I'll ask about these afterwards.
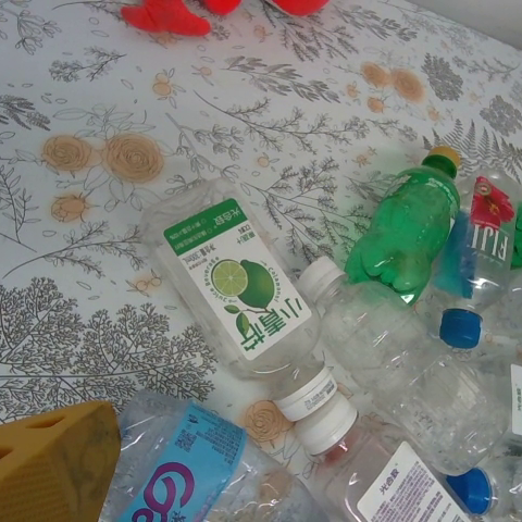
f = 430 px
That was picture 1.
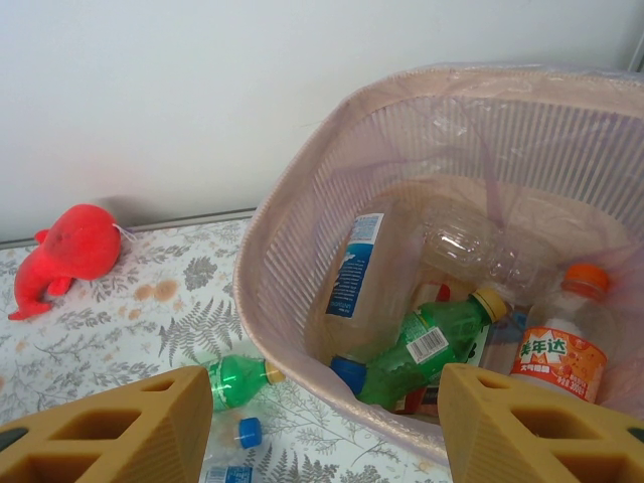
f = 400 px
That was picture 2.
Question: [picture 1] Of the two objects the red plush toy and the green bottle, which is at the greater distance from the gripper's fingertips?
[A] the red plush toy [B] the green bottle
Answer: A

